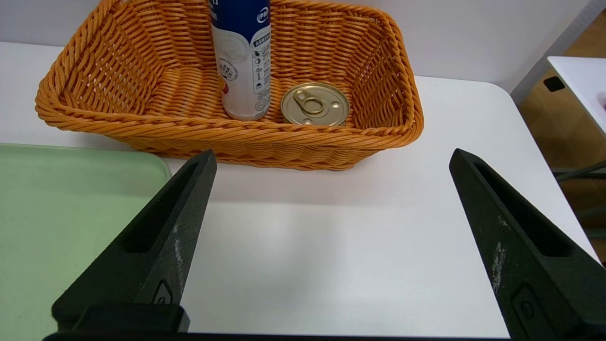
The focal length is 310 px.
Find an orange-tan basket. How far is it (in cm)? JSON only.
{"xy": [236, 137], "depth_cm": 22.6}
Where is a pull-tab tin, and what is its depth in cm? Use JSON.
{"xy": [314, 104], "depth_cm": 30.8}
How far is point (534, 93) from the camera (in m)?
1.701
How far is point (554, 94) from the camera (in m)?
1.696
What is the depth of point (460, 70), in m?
0.422
